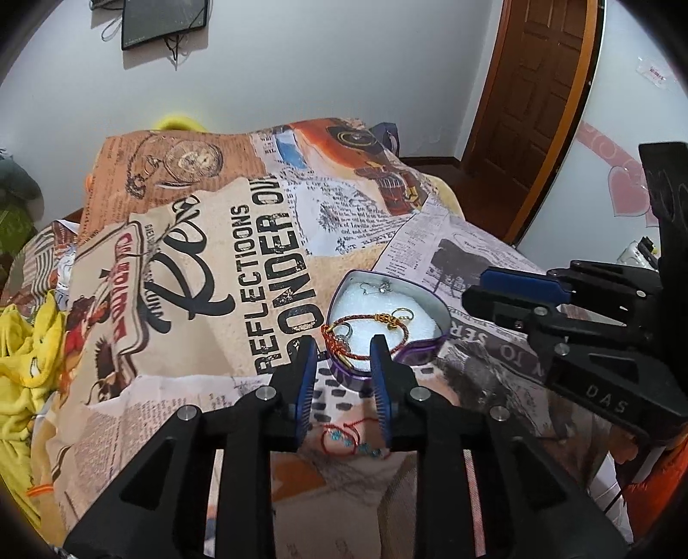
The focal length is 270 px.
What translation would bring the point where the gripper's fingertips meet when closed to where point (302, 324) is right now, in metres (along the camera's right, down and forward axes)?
(-0.037, 0.007, 0.101)

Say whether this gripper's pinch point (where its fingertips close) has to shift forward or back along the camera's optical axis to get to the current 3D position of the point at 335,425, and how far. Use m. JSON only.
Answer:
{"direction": "forward", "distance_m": 0.035}

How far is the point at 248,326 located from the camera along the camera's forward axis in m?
0.220

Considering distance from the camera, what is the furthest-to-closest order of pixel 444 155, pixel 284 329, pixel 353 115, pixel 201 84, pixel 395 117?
pixel 444 155 > pixel 395 117 > pixel 353 115 > pixel 201 84 > pixel 284 329

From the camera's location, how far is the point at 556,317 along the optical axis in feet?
0.286

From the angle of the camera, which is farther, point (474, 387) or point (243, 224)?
point (243, 224)

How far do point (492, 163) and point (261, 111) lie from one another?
1.676 m

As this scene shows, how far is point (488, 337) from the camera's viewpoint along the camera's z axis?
0.218m

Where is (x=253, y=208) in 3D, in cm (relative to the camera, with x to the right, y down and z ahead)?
(-11.3, -8.6, 30.7)

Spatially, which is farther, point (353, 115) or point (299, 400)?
point (353, 115)

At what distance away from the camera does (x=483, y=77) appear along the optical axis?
4.539ft

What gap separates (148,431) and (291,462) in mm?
95

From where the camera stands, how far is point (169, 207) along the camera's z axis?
1.161 ft

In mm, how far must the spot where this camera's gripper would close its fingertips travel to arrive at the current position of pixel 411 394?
57

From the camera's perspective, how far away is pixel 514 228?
1.108m

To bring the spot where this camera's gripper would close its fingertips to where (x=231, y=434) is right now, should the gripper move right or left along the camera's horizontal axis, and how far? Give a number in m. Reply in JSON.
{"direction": "left", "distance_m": 0.031}

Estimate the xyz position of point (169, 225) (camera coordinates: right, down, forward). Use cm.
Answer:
(-26.7, -7.9, 33.4)

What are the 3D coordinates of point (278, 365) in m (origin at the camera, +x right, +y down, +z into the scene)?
(-0.053, 0.070, 0.199)

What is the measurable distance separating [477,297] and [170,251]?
290mm

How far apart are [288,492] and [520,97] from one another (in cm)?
218.2

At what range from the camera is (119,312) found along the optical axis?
17.9cm

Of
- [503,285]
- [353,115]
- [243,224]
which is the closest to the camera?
[503,285]

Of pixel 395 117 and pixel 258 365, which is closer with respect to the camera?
pixel 258 365

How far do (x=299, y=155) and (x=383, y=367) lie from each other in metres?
0.610

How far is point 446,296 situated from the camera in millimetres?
260

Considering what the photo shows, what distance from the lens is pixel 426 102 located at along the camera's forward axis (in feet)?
4.911

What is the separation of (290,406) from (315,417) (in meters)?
0.112
